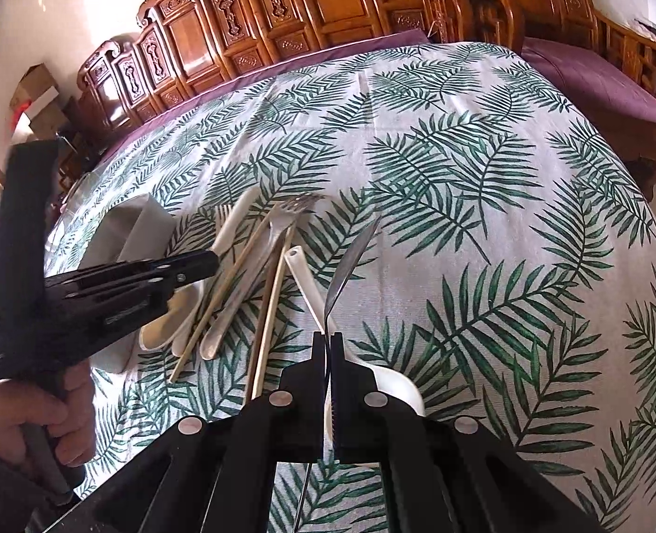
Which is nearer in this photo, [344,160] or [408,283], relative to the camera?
[408,283]

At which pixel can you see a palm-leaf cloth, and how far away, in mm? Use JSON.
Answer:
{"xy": [492, 188], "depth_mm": 213}

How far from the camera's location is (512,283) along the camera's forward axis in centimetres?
16.8

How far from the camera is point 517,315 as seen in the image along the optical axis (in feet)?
0.511

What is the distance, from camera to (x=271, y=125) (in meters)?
0.381

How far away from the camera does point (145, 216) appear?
27.0cm

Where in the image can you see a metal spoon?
(352, 254)

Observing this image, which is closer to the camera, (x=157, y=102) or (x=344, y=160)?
(x=344, y=160)

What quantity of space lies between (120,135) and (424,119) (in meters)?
1.888

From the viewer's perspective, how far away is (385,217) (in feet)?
0.751

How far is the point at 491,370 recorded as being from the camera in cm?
14.5

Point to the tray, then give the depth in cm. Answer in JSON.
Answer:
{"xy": [136, 226], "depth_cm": 25.8}

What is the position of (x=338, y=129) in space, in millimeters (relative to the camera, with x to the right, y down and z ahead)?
(13, -163, 318)

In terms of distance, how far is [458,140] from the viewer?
0.837 ft

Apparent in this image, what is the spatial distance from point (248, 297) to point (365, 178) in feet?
0.491

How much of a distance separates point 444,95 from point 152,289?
0.385 m

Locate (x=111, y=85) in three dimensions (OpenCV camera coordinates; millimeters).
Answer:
(-1282, -1088, 1096)

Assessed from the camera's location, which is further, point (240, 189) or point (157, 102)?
point (157, 102)

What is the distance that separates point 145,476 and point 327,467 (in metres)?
0.127

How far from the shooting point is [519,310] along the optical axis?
15.7cm
